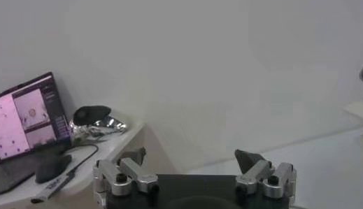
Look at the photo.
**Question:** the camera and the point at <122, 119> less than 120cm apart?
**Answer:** yes

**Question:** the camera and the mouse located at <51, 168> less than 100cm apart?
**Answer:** yes

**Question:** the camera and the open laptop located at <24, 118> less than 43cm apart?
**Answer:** no

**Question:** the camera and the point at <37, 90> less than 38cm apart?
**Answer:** no

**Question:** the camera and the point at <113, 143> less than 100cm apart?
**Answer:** yes

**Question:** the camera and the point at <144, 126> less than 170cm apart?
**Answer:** yes

